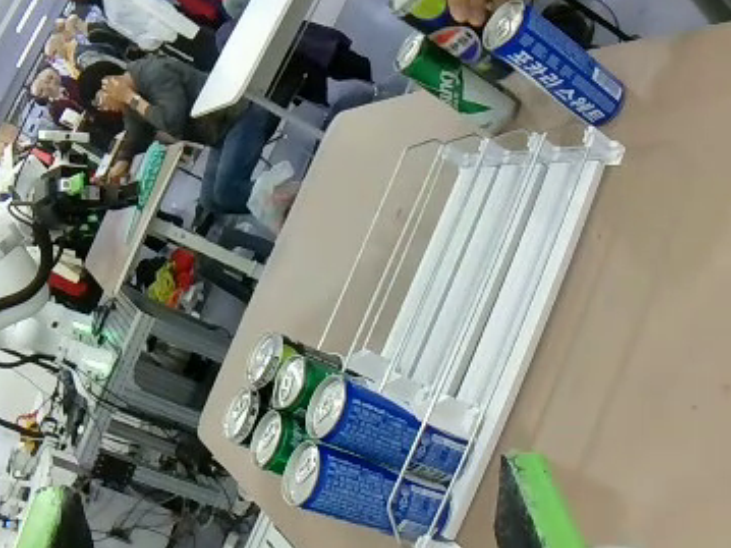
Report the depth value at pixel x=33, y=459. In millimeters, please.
approx. 2650 mm
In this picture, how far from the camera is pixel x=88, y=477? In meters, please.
approx. 2.841 m
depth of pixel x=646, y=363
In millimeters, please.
approx. 497 mm
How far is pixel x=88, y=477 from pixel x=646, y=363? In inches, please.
approx. 110.5 in
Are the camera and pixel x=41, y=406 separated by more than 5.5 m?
no
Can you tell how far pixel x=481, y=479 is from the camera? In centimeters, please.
approx. 58.5 cm
